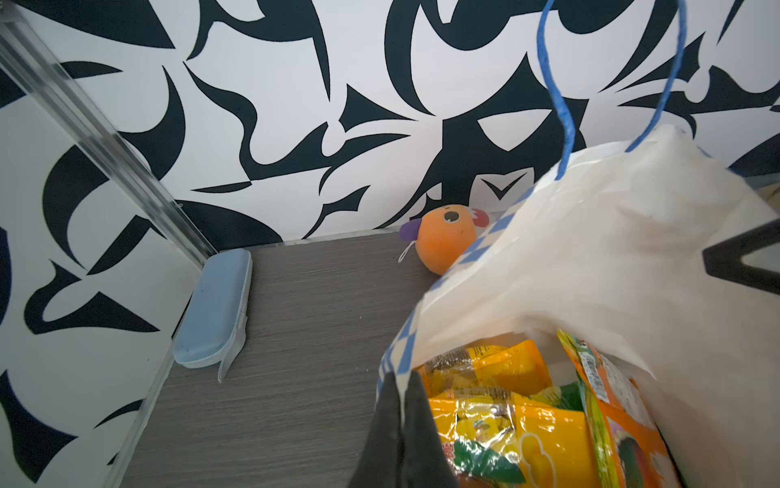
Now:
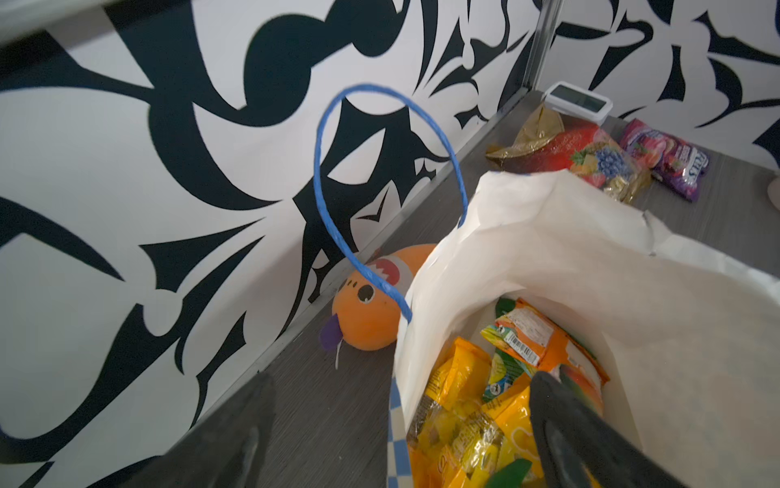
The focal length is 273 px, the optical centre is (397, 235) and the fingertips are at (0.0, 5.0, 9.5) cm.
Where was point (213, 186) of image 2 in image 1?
[401, 72]
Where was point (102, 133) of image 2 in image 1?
out of view
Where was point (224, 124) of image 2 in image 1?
[429, 29]
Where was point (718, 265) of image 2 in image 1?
out of view
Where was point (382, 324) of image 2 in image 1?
[448, 245]
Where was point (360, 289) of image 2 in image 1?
[448, 212]
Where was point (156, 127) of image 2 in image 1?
[393, 9]
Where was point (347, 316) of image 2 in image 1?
[428, 226]
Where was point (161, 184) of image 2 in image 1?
[377, 50]
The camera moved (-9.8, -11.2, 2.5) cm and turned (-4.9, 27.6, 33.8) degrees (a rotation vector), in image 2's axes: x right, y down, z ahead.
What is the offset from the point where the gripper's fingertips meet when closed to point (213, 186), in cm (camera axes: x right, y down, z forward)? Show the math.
Match in image 1: (401, 72)
Lens distortion: small, but non-square pixels can throw off triangulation
Estimated depth ~ 26.7 cm
Right of the camera ~ -18.0 cm
Down from the camera ~ -4.5 cm
Offset = (right, down, depth) - fingertips = (-18.0, -4.5, 26.7) - (0.0, 5.0, 9.5) = (-18.0, -9.5, 17.2) cm
Would closing now pinch that exact spot? no
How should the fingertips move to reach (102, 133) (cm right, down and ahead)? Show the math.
Match in image 1: out of view, so can't triangulate
Estimated depth ~ 19.1 cm
Right of the camera ~ -20.7 cm
Down from the camera ~ -6.7 cm
Offset = (right, down, depth) - fingertips = (-20.7, -6.7, 19.1) - (0.0, 5.0, 9.5) = (-20.7, -11.7, 9.6) cm
Would closing now pinch that exact spot? no
